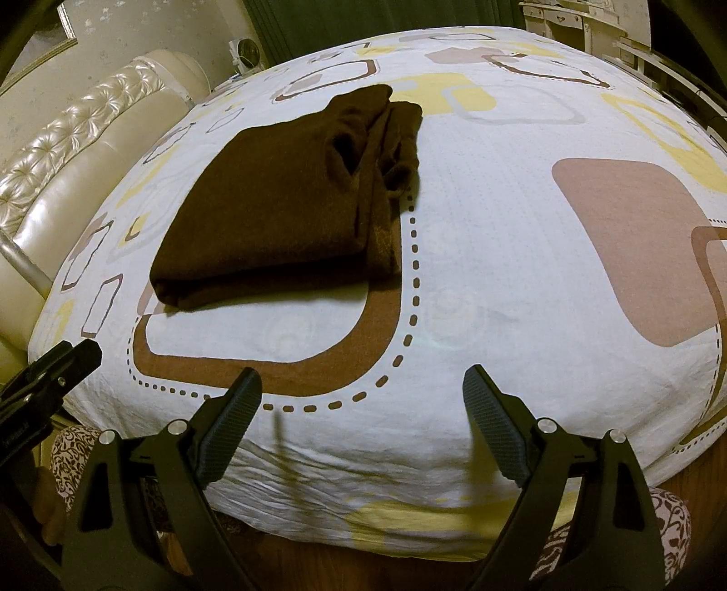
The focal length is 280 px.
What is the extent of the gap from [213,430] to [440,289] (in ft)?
0.406

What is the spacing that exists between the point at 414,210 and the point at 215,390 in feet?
0.564

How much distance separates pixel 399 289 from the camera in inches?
5.95

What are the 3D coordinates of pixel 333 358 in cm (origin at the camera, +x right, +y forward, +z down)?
(-1.6, 13.9, 3.2)

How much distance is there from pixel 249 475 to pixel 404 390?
10.1 centimetres

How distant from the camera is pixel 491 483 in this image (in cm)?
9.1

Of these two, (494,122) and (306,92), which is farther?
(306,92)

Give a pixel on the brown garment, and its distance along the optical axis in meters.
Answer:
[282,213], 0.157 meters

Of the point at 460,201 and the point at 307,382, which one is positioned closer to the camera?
the point at 307,382

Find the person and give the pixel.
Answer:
(658, 522)

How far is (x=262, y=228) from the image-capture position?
0.156 m

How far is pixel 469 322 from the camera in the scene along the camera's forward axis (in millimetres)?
132

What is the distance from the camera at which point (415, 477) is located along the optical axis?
0.104m

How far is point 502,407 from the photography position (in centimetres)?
8.0

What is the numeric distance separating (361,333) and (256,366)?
6.3cm

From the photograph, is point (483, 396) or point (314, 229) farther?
point (314, 229)

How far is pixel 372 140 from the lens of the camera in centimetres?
17.5

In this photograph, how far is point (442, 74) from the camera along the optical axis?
1.088 ft

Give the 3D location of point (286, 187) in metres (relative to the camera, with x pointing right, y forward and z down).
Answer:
(-0.052, 0.167, -0.069)
